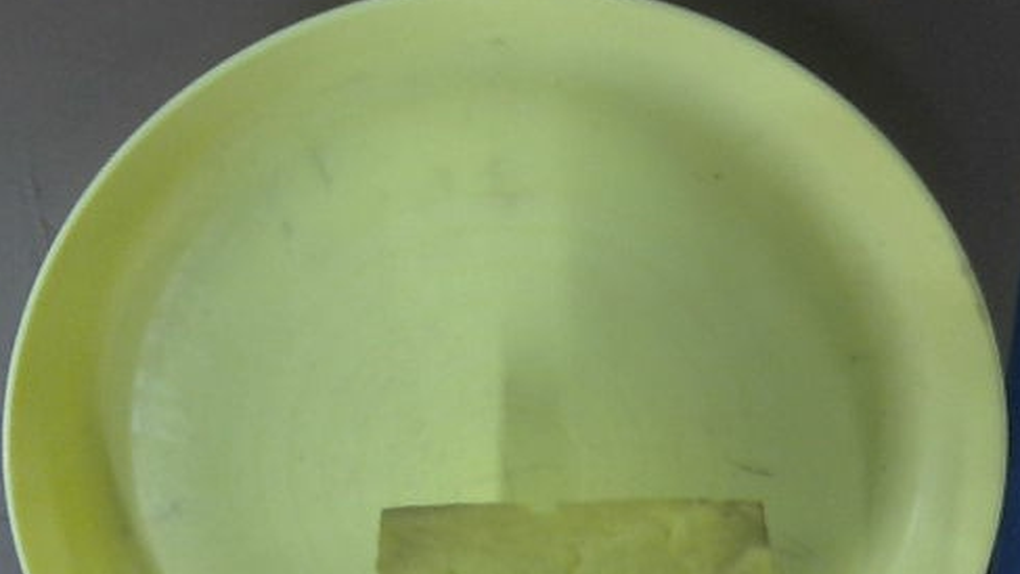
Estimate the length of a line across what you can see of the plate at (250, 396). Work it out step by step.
Actual span ≈ 18.1 cm
Edges: (4, 435), (993, 342)
Span in the image = sqrt((993 - 4)^2 + (435 - 342)^2) = 993 px
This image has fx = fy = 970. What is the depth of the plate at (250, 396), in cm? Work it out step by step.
Depth = focal length * actual span / span in the image = 970 * 18.1 / 993 = 17.7 cm
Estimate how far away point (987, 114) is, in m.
0.177
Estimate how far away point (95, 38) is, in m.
0.172
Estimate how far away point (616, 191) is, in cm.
17.8
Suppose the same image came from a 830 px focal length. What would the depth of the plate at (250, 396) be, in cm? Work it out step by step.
Depth = focal length * actual span / span in the image = 830 * 18.1 / 993 = 15.1 cm
